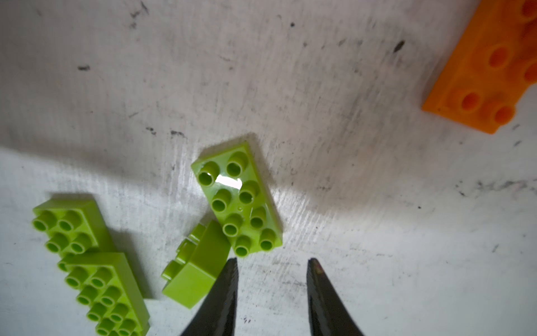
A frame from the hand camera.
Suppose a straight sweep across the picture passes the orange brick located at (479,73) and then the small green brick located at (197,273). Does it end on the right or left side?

left

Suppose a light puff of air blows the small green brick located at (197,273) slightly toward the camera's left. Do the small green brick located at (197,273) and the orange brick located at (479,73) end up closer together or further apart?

further apart

